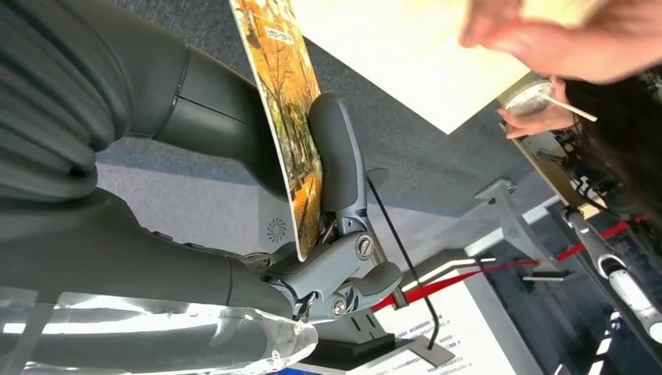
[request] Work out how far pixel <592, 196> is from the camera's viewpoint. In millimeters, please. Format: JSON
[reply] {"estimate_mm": 1711}
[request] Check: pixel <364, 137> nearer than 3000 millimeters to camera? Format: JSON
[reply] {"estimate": true}
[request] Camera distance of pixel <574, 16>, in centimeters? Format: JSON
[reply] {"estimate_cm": 46.2}
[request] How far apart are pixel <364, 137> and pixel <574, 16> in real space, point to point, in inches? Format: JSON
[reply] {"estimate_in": 59.9}
